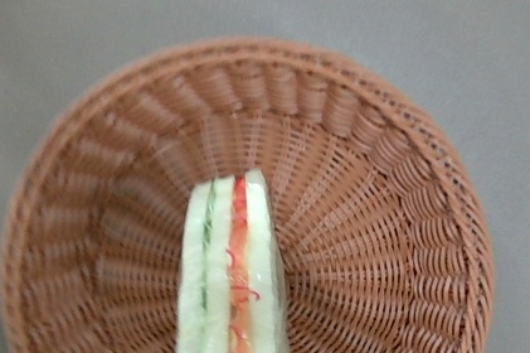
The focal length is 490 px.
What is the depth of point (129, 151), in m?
0.313
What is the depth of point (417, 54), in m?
0.332
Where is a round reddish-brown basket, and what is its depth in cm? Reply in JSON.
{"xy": [379, 226], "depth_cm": 33.3}
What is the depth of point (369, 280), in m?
0.334
